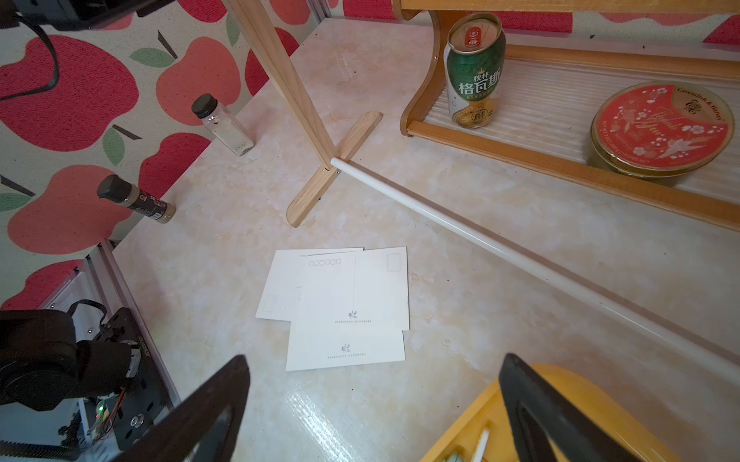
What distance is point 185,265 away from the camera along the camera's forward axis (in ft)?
1.450

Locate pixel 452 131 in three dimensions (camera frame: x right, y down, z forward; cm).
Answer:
(11.1, -11.7, 35.5)

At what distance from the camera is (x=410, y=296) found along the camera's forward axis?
30.2cm

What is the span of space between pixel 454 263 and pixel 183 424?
0.276 metres

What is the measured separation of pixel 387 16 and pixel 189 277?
65.8 centimetres

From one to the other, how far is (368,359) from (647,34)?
0.541 metres

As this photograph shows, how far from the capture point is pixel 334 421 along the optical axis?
270mm

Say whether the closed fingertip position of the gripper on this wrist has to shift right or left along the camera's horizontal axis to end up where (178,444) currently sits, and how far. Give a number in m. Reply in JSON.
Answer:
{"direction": "left", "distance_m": 0.050}

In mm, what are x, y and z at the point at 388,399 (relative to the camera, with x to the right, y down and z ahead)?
(17, 168, 264)

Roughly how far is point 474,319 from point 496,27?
287 millimetres

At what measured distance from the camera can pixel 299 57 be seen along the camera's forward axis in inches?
24.61

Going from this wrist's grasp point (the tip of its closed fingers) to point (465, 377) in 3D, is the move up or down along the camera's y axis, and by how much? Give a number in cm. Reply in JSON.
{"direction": "down", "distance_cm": 9.0}

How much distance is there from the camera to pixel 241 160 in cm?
52.0

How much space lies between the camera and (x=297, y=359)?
309 millimetres

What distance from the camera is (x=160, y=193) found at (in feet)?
1.975

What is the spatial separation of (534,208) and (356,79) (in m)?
0.395

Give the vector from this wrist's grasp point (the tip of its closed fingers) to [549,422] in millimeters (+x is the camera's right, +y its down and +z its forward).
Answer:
(46, -2, -28)

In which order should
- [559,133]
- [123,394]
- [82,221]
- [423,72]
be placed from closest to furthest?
[559,133], [123,394], [423,72], [82,221]

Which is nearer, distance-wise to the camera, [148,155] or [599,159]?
[599,159]

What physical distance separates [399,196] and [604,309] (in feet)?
0.777

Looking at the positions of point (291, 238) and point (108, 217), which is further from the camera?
point (108, 217)

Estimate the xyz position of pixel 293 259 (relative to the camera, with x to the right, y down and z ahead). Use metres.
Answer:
(-0.113, 0.049, 0.376)

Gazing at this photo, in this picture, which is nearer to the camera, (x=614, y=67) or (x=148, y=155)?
(x=614, y=67)

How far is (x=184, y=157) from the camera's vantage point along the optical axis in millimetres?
611

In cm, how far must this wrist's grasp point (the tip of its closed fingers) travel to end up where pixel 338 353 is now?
22.5

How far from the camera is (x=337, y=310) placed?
1.050ft

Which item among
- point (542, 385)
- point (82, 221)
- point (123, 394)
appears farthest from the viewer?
point (82, 221)
